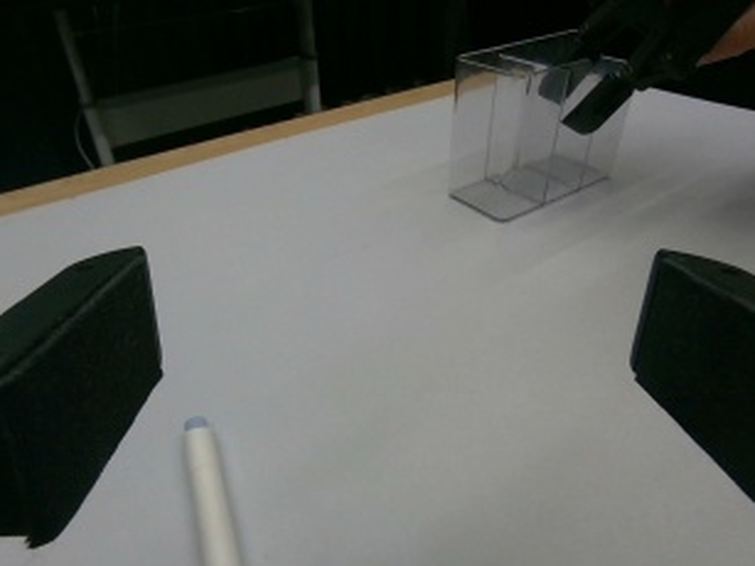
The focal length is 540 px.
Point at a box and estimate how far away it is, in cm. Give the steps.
Position in the image: (529, 131)
Opposite edges: (516, 42), (552, 200)
Size in the image = sqrt((552 - 516)**2 + (200 - 42)**2) = 162 px
Real size ~ 11.7 cm
Distance = focal length * real size / size in the image = 540 * 11.7 / 162 = 39.0 cm
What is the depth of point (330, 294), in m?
0.327
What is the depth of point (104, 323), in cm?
7.6
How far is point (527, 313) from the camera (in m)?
0.301
